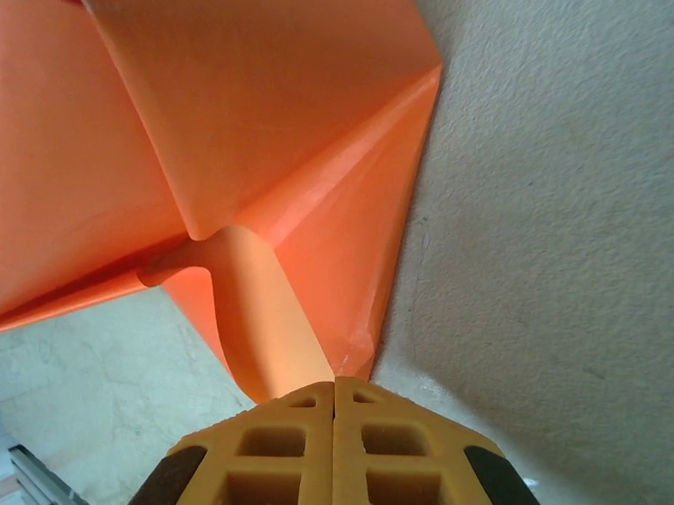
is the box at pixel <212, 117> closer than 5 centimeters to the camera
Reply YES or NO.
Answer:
NO
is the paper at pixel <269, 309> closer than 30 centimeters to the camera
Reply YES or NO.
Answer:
YES
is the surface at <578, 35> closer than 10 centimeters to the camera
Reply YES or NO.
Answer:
YES
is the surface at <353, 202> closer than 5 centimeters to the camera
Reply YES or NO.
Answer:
NO
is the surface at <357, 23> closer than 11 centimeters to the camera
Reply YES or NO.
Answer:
YES
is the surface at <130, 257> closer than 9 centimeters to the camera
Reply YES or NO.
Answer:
NO
